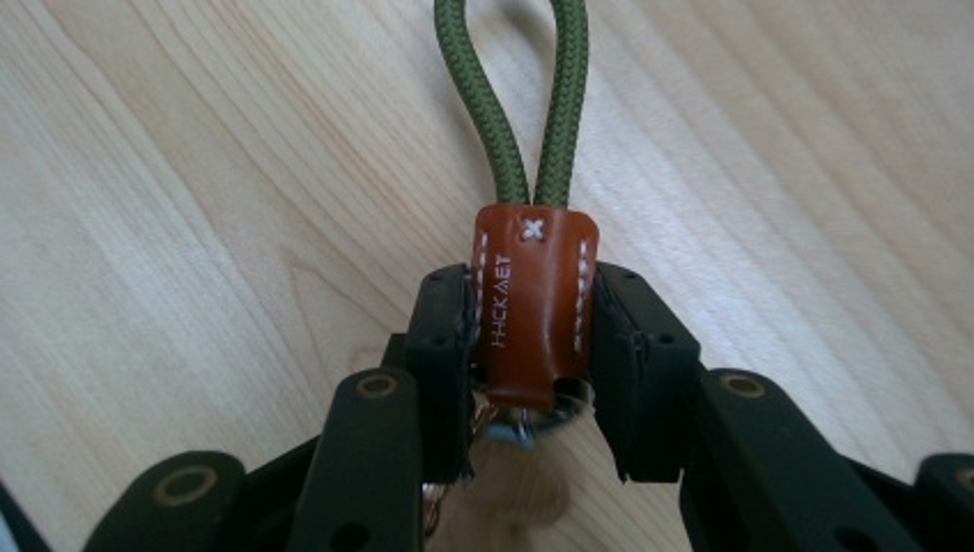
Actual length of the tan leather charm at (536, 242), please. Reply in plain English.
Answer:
It comes to about 0.036 m.
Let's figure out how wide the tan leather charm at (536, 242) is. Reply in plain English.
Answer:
About 0.021 m, judging by the image.
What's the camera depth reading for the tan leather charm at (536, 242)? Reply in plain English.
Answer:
Roughly 0.088 m from the viewpoint.
